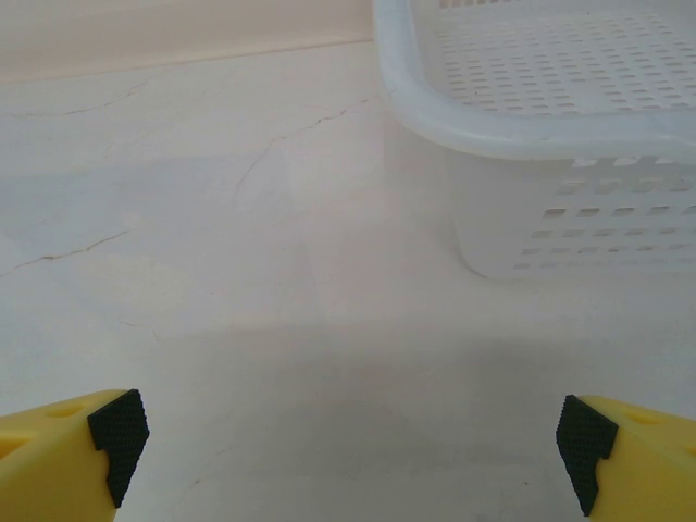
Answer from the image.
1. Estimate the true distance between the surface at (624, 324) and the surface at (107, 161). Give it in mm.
320 mm
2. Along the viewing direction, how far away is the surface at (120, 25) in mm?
391 mm
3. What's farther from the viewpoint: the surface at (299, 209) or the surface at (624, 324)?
the surface at (299, 209)
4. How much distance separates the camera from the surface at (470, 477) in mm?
145 mm
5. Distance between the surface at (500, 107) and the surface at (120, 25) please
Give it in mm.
351 mm
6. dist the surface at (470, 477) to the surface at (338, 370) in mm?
62 mm
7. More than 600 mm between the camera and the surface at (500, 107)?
no
